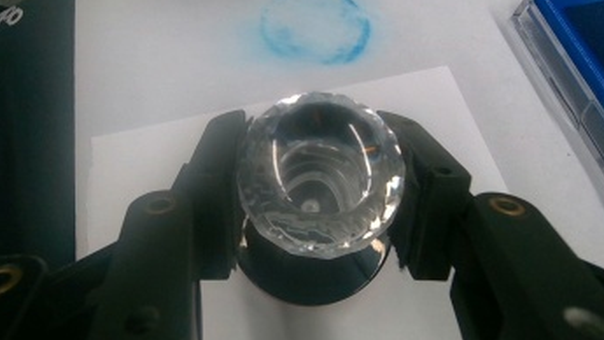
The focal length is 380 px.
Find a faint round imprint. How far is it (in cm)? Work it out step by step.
Position in the image: (314, 27)
Opposite edges: (263, 15), (369, 30)
Span in the image = sqrt((369 - 263)**2 + (30 - 15)**2) = 107 px
Actual span ~ 4.8 cm
Distance from the camera = focal length * actual span / span in the image = 380 * 4.8 / 107 = 17.0 cm
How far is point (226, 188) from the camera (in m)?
0.08
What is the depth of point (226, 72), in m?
0.16
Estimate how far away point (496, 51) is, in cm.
16.2
